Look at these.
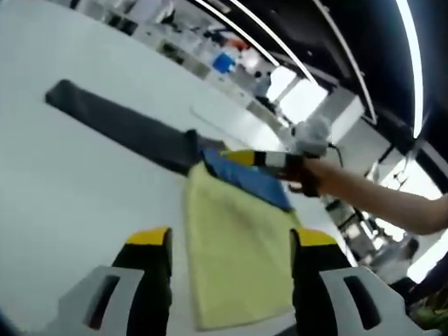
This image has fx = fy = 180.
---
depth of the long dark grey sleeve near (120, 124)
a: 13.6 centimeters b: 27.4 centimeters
b
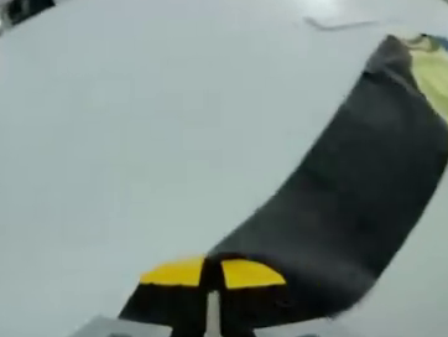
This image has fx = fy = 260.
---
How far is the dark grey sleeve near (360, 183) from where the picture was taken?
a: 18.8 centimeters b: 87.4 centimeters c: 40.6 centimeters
a
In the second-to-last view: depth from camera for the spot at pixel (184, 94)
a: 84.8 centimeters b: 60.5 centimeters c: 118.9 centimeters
b
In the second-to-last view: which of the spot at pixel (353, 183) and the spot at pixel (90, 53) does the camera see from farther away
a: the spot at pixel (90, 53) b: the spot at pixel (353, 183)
a
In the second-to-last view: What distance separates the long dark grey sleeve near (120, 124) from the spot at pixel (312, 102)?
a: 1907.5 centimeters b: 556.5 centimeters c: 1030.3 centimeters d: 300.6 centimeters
b
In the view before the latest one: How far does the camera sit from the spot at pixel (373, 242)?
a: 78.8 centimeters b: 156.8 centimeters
b
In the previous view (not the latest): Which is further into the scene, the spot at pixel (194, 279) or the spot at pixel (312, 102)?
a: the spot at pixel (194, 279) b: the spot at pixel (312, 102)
b
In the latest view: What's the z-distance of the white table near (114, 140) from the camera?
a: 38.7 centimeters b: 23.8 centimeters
b
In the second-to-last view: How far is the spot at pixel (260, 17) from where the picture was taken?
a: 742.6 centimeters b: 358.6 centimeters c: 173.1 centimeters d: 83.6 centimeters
b
